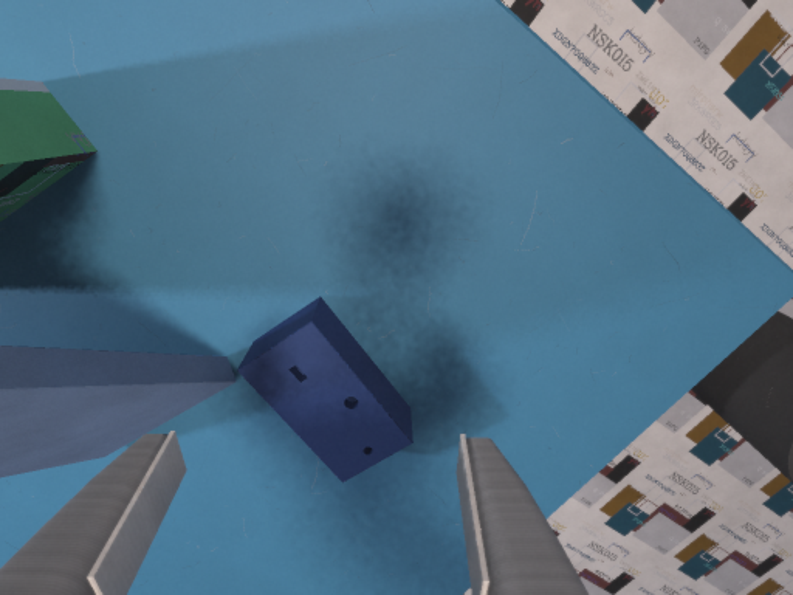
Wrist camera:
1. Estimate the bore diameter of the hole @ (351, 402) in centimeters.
Roughly 0.8 cm.
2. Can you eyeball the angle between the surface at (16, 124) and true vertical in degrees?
Roughly 0°.
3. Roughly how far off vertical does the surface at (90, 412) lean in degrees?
Roughly 35°.
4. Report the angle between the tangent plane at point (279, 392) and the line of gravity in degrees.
Roughly 90°.
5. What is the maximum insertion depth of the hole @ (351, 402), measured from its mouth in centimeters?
Roughly 0.7 cm.
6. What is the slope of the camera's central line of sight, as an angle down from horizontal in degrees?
Roughly 68°.
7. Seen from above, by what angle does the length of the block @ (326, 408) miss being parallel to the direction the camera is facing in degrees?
Roughly 32°.
